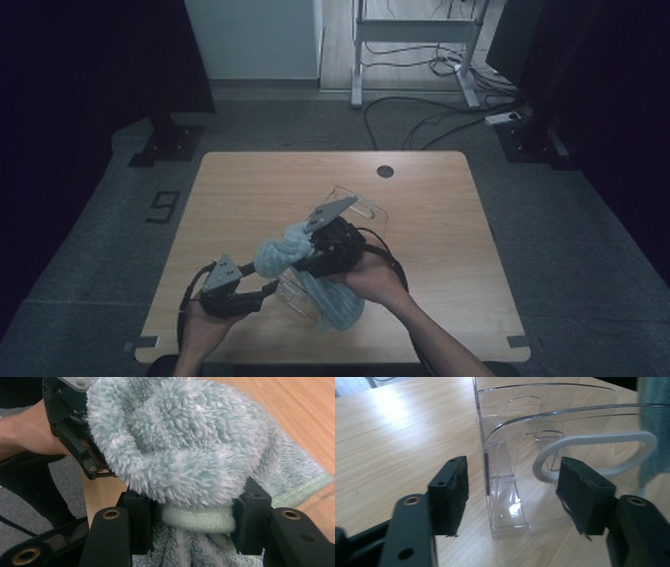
Range to the fluffy pale blue-green towel located at (177, 435) (mm)? Digits only. -> 94
Please report the distance between the lens and the point at (238, 533). (in mm) Digits only. -> 79
Is the point at (159, 455) farther from the camera than the point at (43, 525), or is it the other way around? -> point at (43, 525)
Give the 3D distance separating the fluffy pale blue-green towel located at (177, 435) and the point at (226, 542). (in mm) Digits only. -> 51
depth of the point at (166, 434)
(in mm) Digits only. -> 97
